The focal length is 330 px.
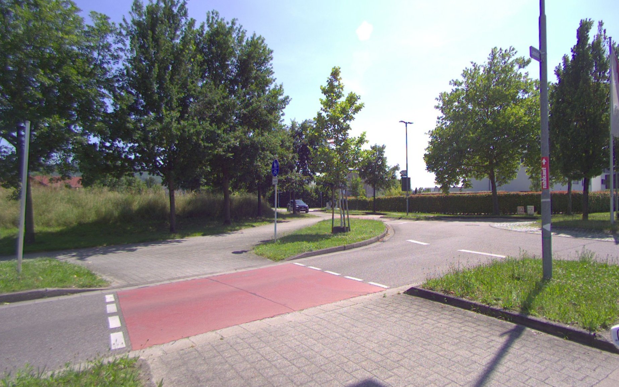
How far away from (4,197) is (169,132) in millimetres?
11301

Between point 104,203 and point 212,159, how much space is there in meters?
6.93

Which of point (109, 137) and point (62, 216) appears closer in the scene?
point (109, 137)

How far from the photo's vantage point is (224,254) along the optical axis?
960cm

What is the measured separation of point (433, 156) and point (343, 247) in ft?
79.3

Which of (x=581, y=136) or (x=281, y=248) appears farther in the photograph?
(x=581, y=136)

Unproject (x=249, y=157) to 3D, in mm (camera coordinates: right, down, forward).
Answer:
(-3457, -1970, 18873)

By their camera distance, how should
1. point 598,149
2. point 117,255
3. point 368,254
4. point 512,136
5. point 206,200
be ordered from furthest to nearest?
point 512,136
point 206,200
point 598,149
point 117,255
point 368,254

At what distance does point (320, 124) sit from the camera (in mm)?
14647

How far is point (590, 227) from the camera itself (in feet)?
45.1

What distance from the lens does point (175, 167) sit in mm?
16626

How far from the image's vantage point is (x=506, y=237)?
12.2 meters

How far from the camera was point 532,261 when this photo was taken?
6453 millimetres

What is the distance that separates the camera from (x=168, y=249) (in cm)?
1104

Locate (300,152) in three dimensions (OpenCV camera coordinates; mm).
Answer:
(-986, -4308, 35555)

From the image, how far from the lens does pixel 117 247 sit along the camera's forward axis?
12363 millimetres

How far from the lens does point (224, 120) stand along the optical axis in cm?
2105

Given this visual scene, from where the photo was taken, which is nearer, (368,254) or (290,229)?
(368,254)

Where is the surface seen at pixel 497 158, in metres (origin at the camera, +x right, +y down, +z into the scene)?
(17.05, -3.07, 29.95)

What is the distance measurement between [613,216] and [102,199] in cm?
2785

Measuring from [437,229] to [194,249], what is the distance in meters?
10.9

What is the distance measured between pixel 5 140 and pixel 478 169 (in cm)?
3555

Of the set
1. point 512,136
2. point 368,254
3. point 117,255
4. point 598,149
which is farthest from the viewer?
point 512,136
